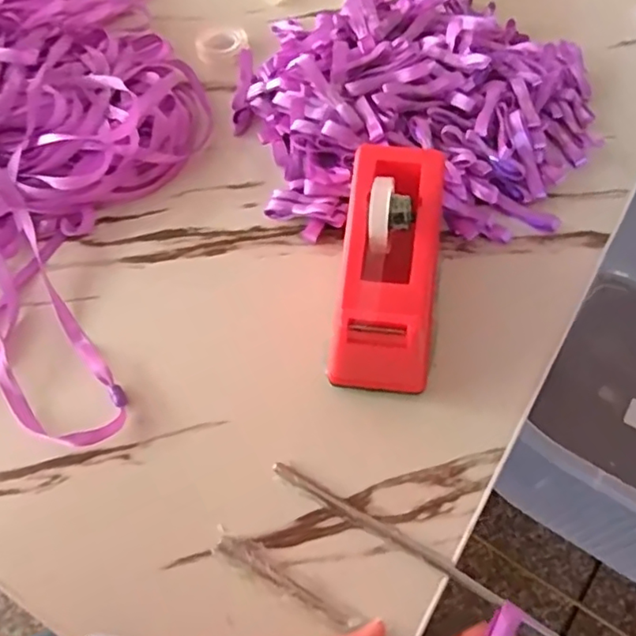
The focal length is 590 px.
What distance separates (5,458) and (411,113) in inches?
14.28

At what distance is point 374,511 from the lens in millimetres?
330

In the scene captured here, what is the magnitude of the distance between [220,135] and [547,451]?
38.7 centimetres

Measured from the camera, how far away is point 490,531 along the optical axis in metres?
1.022

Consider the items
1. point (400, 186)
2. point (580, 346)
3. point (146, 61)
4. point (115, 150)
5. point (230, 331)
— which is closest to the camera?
point (400, 186)

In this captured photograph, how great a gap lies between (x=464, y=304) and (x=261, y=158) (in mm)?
203

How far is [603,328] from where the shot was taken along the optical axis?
88.4cm

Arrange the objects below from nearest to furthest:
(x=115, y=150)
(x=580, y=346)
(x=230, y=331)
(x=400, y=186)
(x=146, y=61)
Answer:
(x=400, y=186) → (x=230, y=331) → (x=115, y=150) → (x=146, y=61) → (x=580, y=346)

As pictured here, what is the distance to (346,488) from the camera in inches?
13.29

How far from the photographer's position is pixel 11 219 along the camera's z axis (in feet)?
1.493

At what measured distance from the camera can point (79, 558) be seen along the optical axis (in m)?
0.331

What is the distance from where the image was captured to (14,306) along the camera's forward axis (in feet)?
1.385

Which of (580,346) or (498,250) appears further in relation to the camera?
(580,346)

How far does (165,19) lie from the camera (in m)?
0.606

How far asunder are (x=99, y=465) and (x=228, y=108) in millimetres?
308

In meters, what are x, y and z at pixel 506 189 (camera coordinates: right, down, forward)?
(0.145, -0.098, 0.442)

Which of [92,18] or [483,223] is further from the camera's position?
[92,18]

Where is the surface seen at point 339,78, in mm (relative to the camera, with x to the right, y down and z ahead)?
(18, -186, 461)

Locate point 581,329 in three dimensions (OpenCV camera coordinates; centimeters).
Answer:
(41.5, 1.9, 89.7)

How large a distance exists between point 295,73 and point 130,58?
0.160 m

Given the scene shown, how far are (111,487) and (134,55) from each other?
0.376 m

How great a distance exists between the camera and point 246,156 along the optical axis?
0.485 metres

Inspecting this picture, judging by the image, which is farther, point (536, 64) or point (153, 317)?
point (536, 64)
